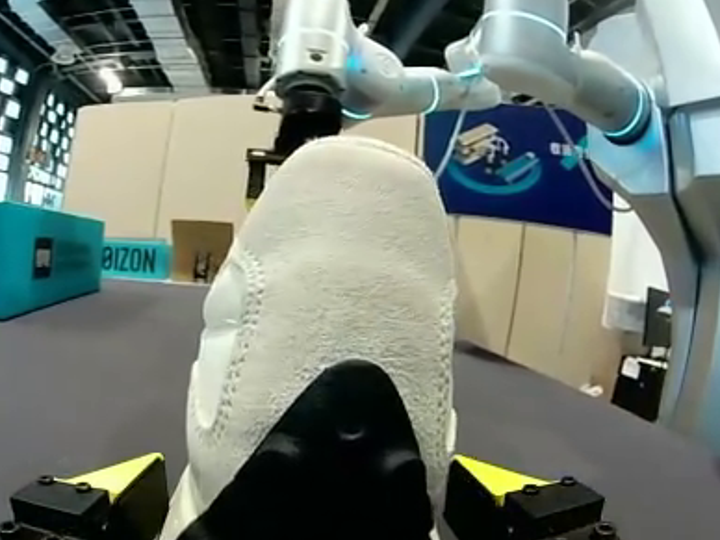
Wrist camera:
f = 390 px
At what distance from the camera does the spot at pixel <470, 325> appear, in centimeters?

241.4 cm

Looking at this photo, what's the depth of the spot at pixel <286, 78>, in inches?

17.7 in

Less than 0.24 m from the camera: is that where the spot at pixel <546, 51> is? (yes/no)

no

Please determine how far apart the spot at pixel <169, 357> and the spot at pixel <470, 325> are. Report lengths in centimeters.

229.4 cm

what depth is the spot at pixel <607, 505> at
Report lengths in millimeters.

143 mm

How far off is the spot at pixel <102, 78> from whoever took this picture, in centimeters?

554.7 cm

